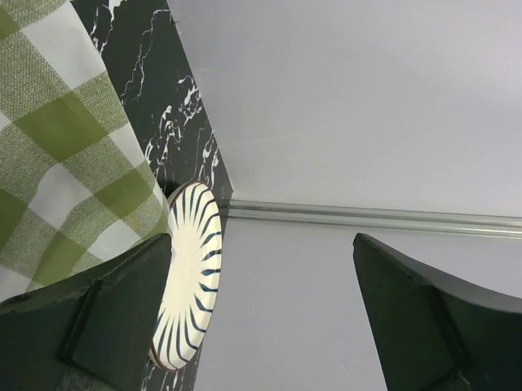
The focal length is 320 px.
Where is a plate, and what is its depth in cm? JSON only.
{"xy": [192, 280], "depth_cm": 39.0}
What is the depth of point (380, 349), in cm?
11.7
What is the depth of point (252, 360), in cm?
49.3
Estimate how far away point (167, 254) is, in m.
0.144
